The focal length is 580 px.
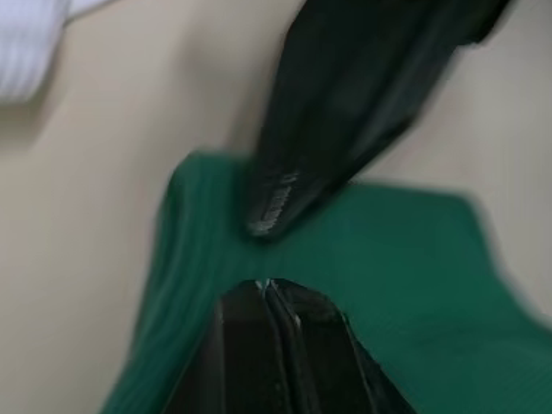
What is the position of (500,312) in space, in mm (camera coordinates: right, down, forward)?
(51, 24, 136)

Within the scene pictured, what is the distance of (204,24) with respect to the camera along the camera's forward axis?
21.7 centimetres

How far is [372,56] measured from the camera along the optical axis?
113mm

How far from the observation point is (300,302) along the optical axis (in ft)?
0.261

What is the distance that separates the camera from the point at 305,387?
64 millimetres

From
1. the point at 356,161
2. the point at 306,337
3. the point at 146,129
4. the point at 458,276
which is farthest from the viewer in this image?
the point at 146,129

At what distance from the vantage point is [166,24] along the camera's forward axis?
0.214 m

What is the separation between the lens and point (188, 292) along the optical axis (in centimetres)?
11.1

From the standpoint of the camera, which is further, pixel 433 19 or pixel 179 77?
pixel 179 77

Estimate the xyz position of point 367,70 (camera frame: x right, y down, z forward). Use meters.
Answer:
(0.017, -0.026, 0.112)

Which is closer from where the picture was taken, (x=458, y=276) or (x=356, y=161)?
(x=356, y=161)

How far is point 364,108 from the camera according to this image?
4.36 inches

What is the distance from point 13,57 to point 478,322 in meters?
0.129

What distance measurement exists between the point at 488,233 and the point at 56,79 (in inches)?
5.51

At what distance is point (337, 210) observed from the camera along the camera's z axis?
130mm

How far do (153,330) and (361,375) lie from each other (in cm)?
5.6

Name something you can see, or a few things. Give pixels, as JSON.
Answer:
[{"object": "green cloth", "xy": [402, 331]}]
